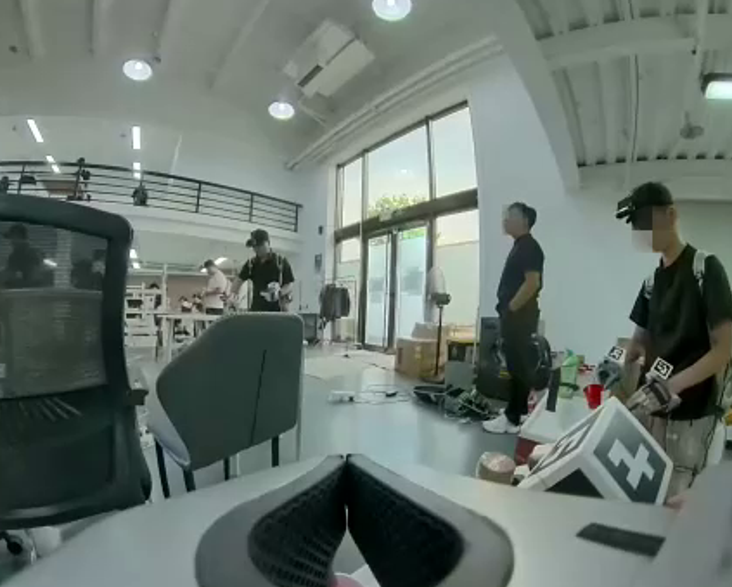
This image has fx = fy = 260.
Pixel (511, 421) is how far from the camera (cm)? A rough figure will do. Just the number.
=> 178
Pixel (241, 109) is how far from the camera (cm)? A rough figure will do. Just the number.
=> 453
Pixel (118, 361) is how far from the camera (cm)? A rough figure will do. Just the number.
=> 36
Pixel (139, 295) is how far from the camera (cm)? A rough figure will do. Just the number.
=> 358
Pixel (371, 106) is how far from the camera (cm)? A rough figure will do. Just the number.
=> 410
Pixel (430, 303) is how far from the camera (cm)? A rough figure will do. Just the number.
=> 396
